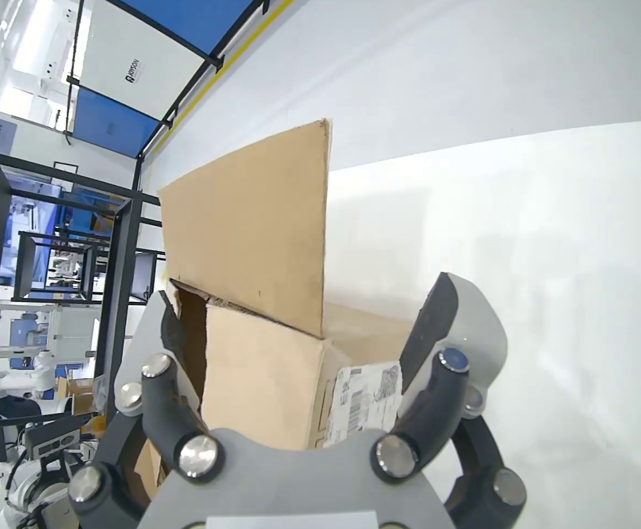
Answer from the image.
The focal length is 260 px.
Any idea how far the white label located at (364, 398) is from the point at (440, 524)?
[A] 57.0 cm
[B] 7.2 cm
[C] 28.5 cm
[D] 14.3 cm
D
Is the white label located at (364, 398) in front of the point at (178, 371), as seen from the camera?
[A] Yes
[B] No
B
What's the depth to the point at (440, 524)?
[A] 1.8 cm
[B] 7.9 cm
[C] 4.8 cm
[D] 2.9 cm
C
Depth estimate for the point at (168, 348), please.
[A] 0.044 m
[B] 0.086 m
B
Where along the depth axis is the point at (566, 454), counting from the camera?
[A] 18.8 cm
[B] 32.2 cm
A
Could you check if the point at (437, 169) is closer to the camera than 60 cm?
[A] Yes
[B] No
A
